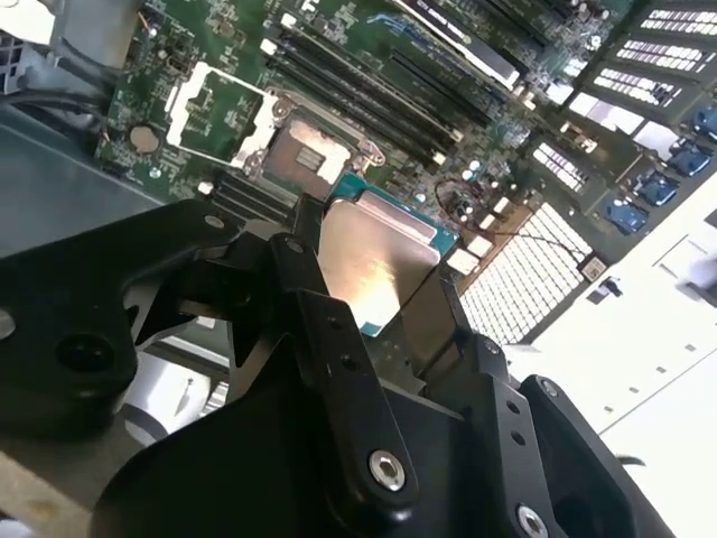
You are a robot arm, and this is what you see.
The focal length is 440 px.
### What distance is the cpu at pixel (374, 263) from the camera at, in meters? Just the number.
0.146

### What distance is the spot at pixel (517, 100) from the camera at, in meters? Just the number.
0.267

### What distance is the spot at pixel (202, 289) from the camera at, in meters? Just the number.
0.099

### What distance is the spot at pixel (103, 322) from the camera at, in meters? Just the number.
0.067

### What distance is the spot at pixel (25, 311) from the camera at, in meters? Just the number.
0.063

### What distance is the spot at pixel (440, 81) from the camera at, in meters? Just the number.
0.321

